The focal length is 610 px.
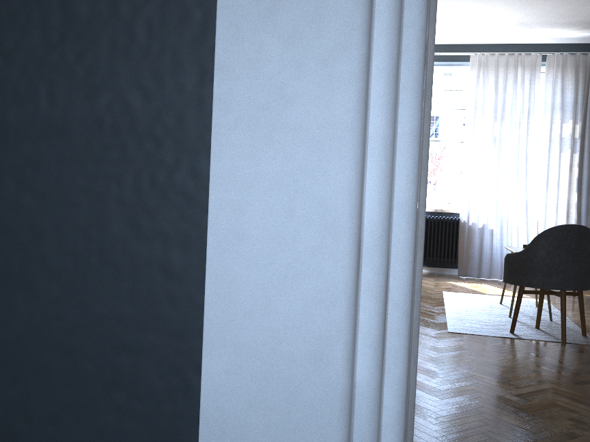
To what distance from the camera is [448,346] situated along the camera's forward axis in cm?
385

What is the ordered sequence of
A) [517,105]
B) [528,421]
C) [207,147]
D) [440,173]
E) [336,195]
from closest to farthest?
[336,195] < [207,147] < [528,421] < [517,105] < [440,173]

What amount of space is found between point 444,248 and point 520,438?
5528 mm

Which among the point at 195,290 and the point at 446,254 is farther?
the point at 446,254

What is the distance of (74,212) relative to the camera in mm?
363

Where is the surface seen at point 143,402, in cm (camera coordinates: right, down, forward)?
(-9, 11, 36)

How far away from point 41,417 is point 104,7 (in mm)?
250

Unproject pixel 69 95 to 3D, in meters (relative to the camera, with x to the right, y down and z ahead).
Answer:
(-0.13, -0.07, 0.36)

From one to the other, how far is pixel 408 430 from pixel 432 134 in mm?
7072

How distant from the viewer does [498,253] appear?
7.40 meters

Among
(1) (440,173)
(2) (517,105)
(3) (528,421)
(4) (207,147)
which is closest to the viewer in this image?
(4) (207,147)

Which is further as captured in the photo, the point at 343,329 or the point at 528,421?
the point at 528,421

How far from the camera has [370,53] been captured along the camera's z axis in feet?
1.00

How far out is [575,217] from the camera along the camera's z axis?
726 cm

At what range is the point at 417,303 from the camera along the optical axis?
1253 millimetres

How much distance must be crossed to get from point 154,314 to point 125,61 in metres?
0.15

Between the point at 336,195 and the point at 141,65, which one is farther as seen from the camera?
the point at 141,65

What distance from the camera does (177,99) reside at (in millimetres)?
347

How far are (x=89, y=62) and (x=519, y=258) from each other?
13.9ft

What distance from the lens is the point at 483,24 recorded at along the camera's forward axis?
698cm

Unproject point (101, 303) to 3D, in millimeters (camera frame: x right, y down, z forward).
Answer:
(-115, 49, 361)

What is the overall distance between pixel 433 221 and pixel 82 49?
24.8 feet

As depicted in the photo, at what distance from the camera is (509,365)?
135 inches
